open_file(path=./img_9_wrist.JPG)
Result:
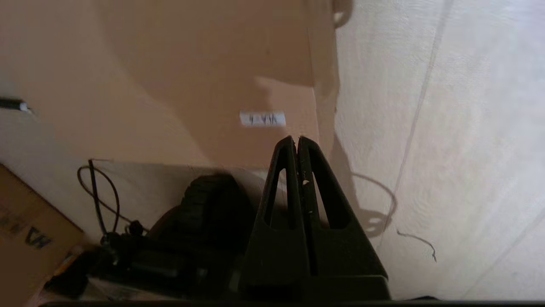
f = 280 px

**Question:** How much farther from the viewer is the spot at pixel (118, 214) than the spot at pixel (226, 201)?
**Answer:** How much farther the spot at pixel (118, 214) is than the spot at pixel (226, 201) from the camera: 37.7cm.

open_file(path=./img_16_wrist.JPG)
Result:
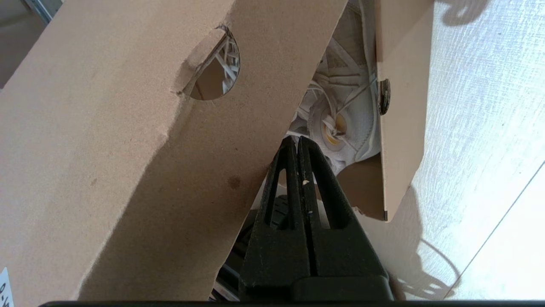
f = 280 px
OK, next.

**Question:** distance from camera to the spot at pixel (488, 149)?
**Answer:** From where the picture was taken, the spot at pixel (488, 149) is about 32.1cm away.

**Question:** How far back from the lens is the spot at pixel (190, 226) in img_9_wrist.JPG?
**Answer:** The image puts the spot at pixel (190, 226) in img_9_wrist.JPG at a depth of 48.7cm.

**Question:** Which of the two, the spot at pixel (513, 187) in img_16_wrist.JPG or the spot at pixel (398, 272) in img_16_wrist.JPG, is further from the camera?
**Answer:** When the spot at pixel (513, 187) in img_16_wrist.JPG and the spot at pixel (398, 272) in img_16_wrist.JPG are compared by camera distance, the farther is the spot at pixel (398, 272) in img_16_wrist.JPG.

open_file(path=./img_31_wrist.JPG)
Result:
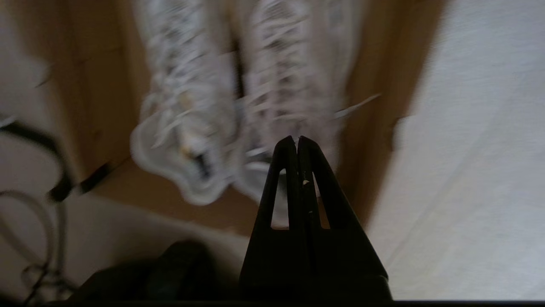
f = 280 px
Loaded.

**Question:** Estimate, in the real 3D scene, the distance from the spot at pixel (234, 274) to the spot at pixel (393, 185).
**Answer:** The spot at pixel (393, 185) lies at a distance from the spot at pixel (234, 274) of about 36.7cm.

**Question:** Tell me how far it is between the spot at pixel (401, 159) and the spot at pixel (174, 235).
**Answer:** The spot at pixel (401, 159) and the spot at pixel (174, 235) sit about 46.0cm from each other.

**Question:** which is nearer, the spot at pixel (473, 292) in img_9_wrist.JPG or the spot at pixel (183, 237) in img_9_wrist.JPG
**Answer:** Of the two, the spot at pixel (473, 292) in img_9_wrist.JPG and the spot at pixel (183, 237) in img_9_wrist.JPG, the one nearest the camera is the spot at pixel (183, 237) in img_9_wrist.JPG.

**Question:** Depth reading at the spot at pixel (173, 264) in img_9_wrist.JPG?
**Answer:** Along the camera's viewing axis, the spot at pixel (173, 264) in img_9_wrist.JPG is 40.5cm out.

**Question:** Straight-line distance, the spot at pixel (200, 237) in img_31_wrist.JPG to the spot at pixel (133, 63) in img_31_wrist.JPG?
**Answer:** Straight-line distance, the spot at pixel (200, 237) in img_31_wrist.JPG to the spot at pixel (133, 63) in img_31_wrist.JPG: 34.7cm.

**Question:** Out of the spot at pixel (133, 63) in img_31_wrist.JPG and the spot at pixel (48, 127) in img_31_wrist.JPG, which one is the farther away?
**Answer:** Between the spot at pixel (48, 127) in img_31_wrist.JPG and the spot at pixel (133, 63) in img_31_wrist.JPG, the one that lies farther from the camera is the spot at pixel (48, 127) in img_31_wrist.JPG.

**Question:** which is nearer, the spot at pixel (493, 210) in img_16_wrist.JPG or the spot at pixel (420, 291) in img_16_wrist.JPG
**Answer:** When the spot at pixel (493, 210) in img_16_wrist.JPG and the spot at pixel (420, 291) in img_16_wrist.JPG are compared by distance to the camera, the closer is the spot at pixel (493, 210) in img_16_wrist.JPG.

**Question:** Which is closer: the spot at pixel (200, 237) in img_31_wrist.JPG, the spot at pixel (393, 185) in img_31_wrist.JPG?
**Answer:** In the depth comparison of the spot at pixel (200, 237) in img_31_wrist.JPG and the spot at pixel (393, 185) in img_31_wrist.JPG, the closer one is the spot at pixel (393, 185) in img_31_wrist.JPG.

